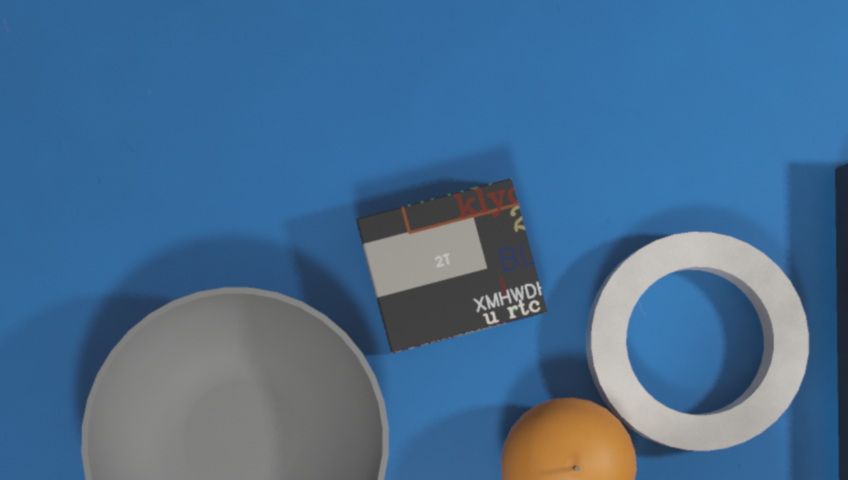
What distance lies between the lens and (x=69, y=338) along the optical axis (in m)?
0.925

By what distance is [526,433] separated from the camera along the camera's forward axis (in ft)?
2.877

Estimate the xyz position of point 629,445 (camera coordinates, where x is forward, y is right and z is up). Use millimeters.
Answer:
(883, 102, -102)

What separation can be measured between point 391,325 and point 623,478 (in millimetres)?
138

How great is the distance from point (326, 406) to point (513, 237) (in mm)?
130

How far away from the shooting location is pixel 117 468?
0.898 meters

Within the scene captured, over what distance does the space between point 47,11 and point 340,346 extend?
238 millimetres

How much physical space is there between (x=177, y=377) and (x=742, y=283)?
295mm

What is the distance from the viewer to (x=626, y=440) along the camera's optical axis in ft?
2.893

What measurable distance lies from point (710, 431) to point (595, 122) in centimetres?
17.2

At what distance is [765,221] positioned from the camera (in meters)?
0.939

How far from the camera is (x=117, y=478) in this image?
89.6cm

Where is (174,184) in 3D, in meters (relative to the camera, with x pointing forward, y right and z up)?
(0.932, -0.131, 0.029)

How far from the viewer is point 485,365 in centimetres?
92.9

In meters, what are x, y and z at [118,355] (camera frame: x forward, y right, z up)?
(0.883, -0.152, -0.057)

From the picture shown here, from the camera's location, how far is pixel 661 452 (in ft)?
3.044

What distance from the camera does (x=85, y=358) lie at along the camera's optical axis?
3.031 ft

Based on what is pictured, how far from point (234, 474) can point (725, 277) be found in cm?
27.5
